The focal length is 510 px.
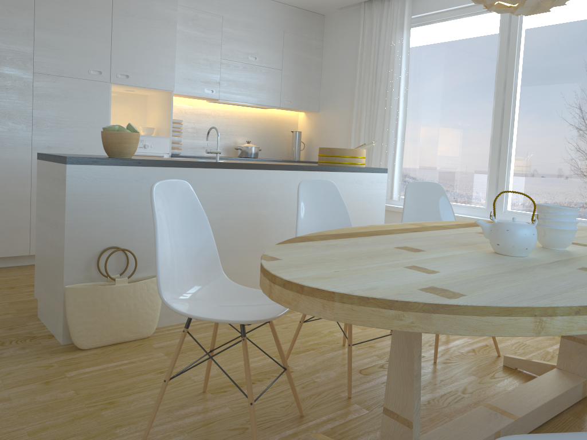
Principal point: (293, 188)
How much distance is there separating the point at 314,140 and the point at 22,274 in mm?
3542

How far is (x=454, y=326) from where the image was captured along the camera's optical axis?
3.48 feet

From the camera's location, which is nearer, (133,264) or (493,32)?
(133,264)

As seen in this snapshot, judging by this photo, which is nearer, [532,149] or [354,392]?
[354,392]

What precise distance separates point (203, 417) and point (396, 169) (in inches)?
144

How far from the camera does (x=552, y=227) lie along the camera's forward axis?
181 centimetres

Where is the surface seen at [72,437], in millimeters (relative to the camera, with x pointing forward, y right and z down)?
(1759, -766, 865)

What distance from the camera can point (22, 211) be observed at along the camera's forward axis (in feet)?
13.2

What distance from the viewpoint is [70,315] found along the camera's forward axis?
8.06 ft

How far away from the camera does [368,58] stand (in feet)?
17.9

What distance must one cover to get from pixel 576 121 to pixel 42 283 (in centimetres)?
394

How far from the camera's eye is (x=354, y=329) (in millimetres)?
3015

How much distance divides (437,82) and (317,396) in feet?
12.0

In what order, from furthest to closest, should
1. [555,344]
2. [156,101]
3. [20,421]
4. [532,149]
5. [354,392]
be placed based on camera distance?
[156,101] > [532,149] > [555,344] > [354,392] > [20,421]

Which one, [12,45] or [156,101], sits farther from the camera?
[156,101]

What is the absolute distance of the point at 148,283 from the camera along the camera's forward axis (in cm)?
268

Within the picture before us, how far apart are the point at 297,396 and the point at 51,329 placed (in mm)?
1498

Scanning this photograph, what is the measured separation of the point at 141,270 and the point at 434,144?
3257 mm

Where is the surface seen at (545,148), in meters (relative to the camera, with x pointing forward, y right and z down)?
(4.16, 2.07, -0.32)

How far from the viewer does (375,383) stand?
7.57 feet

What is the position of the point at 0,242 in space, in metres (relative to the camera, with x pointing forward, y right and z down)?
(3.94, -2.28, 0.42)

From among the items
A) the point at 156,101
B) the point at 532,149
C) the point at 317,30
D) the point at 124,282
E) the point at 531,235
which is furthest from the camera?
the point at 317,30

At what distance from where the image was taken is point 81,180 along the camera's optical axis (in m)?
2.54
